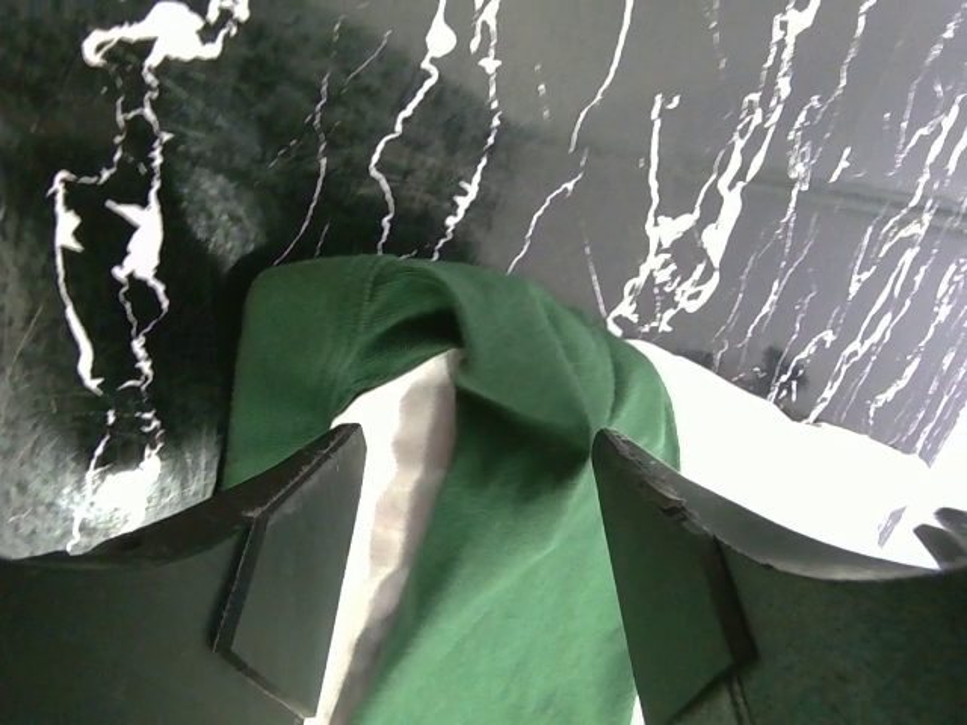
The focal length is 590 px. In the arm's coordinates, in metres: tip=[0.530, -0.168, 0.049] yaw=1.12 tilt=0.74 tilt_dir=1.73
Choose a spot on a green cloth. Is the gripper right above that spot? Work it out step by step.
Green cloth: pixel (529, 542)
Where the gripper would land: (460, 430)
Offset right in the image ≈ 0.007 m
Offset up in the image ≈ -0.026 m
Image right, in the arm's axes = (cos(yaw), sin(yaw)) = (cos(1.12), sin(1.12)) = (0.436, 0.900)
Image up, in the arm's axes = (-sin(yaw), cos(yaw)) = (-0.900, 0.436)
Move = offset right · image right + offset up · image up = 0.007 · (0.436, 0.900) + (-0.026) · (-0.900, 0.436) = (0.026, -0.005) m
Goal = tip + move = (0.530, -0.168) + (0.026, -0.005) = (0.556, -0.173) m
Length of the move = √(0.026² + (-0.005)²) = 0.026 m
Lined up (within 0.02 m)? 0.026 ≥ 0.02, so no
